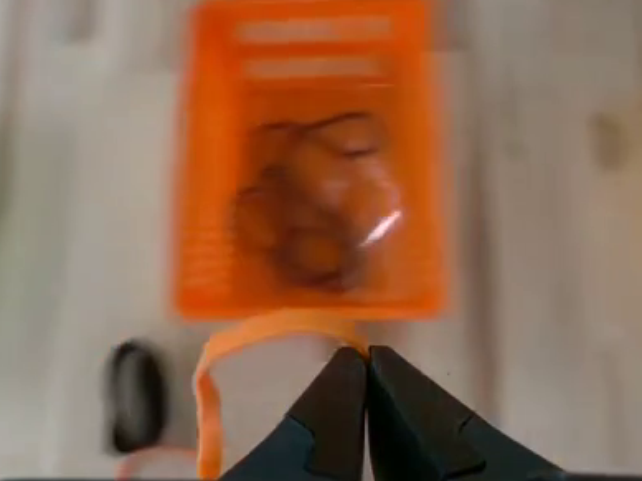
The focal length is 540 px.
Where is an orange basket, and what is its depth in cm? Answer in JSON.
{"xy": [309, 80], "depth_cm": 28.9}
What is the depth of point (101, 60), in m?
0.311
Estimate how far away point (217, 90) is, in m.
0.268
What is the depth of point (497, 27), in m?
0.298
